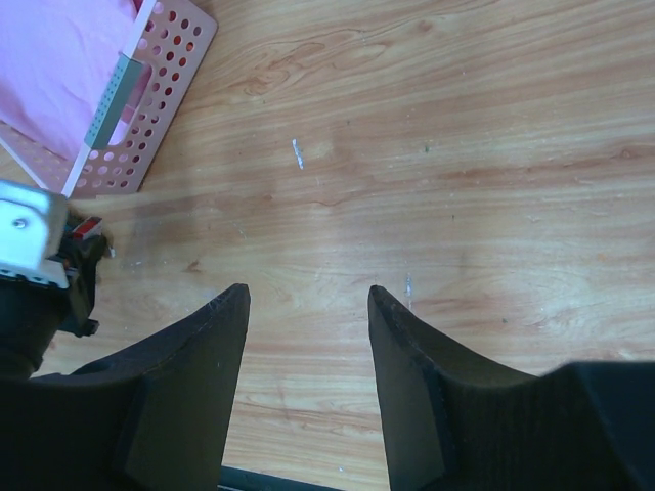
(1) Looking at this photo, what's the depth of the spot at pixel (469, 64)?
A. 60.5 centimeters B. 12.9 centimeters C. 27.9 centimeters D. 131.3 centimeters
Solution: C
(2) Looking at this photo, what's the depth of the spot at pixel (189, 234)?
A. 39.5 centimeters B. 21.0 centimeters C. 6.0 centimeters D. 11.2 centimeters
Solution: A
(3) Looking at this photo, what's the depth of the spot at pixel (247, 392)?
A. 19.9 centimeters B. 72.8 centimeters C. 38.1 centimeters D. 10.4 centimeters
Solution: C
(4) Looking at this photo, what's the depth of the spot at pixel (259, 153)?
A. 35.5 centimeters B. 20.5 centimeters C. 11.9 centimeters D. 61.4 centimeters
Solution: A
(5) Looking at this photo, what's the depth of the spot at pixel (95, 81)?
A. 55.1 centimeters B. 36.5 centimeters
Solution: B
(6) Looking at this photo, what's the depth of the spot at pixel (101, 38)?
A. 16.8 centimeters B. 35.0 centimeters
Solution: B
